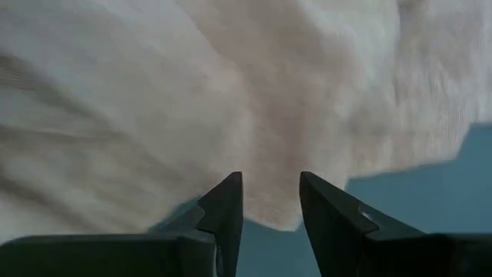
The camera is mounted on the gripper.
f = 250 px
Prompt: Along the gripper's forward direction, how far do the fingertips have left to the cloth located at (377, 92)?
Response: 9 cm

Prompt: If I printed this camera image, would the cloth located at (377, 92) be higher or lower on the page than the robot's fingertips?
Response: higher

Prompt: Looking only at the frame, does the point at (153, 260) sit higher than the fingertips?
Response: no

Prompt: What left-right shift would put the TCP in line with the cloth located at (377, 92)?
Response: 9 cm to the right

